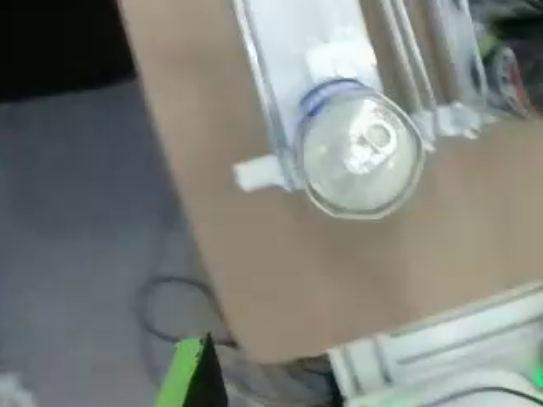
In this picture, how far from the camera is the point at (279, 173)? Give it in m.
0.381
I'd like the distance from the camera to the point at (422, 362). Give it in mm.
554
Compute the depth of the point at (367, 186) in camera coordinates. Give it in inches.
9.4
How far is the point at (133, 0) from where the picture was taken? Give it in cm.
36.5
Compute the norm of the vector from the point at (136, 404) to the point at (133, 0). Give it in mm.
1261
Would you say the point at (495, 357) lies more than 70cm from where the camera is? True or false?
False.
